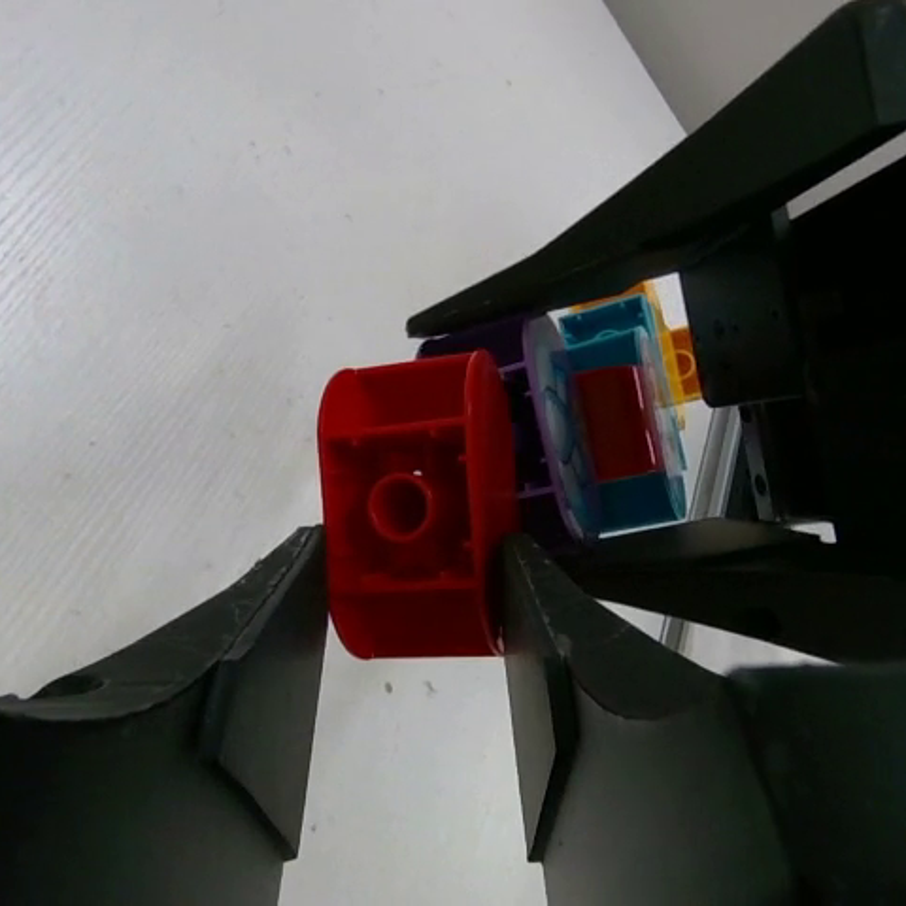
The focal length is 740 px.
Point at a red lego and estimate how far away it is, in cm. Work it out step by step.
Position in the image: (418, 461)
Edges: (410, 364), (430, 656)
Size in the image = sqrt((430 - 410)^2 + (656 - 364)^2) = 293 px
Real size: about 5.8 cm
Distance = focal length * real size / size in the image = 740 * 5.8 / 293 = 14.6 cm
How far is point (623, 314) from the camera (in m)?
0.23
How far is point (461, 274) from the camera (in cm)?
43.8
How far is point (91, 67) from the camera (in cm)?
30.2
